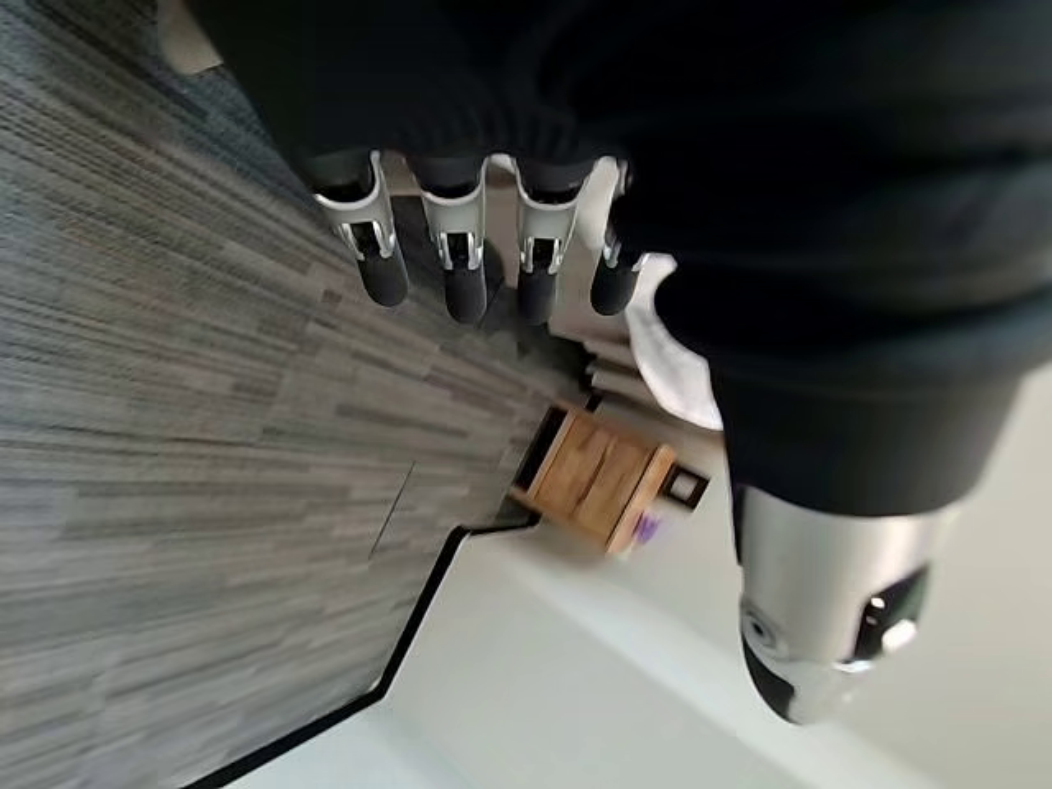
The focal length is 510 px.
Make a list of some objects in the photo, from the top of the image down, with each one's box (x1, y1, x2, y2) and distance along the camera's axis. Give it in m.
wooden nightstand: [510, 401, 676, 552], 1.710 m
black picture frame: [659, 464, 710, 510], 1.881 m

